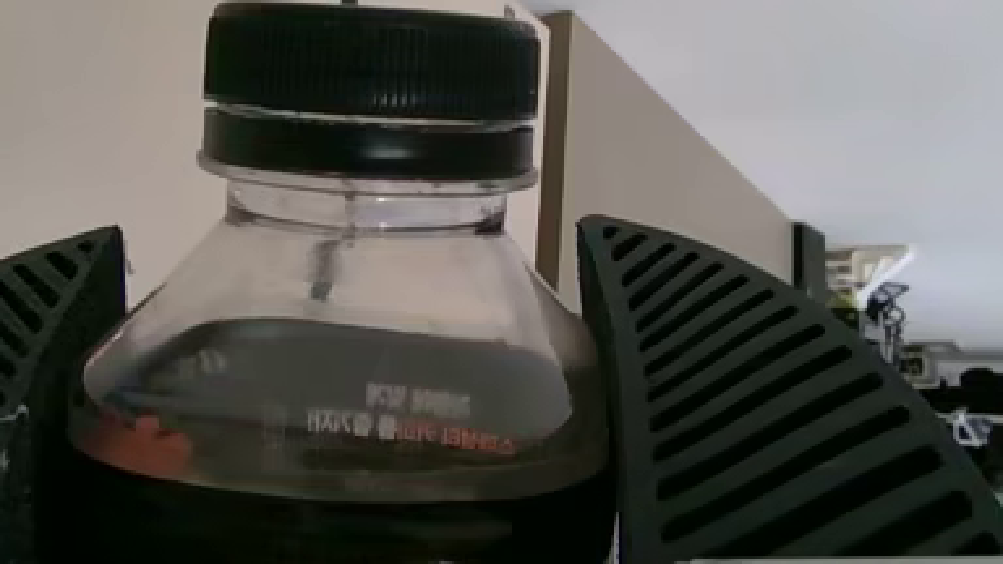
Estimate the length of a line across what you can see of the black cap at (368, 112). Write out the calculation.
Actual size ≈ 1.7 cm
Opposite edges: (364, 177), (376, 10)
Apparent size = √((376 − 364)² + (177 − 10)²) = 167 px
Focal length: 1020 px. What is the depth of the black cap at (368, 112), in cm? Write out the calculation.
Depth = focal length × actual size ÷ apparent size = 1020 × 1.7 ÷ 167 = 10.4 cm
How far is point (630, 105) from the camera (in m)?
0.957
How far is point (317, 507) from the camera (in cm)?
8.7
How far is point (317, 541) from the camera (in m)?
0.087
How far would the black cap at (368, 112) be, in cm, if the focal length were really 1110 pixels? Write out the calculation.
Depth = focal length × actual size ÷ apparent size = 1110 × 1.7 ÷ 167 = 11.3 cm
